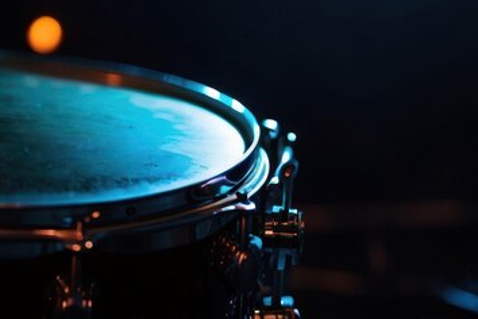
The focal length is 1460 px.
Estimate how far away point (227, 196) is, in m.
1.107
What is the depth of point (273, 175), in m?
1.198
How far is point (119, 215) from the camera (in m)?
1.046
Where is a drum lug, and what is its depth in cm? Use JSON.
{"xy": [238, 262], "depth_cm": 109.7}
